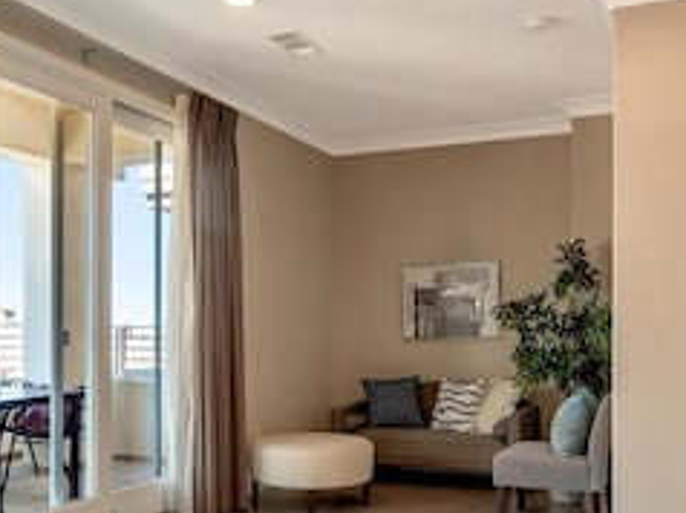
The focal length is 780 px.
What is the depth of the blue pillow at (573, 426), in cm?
449.2
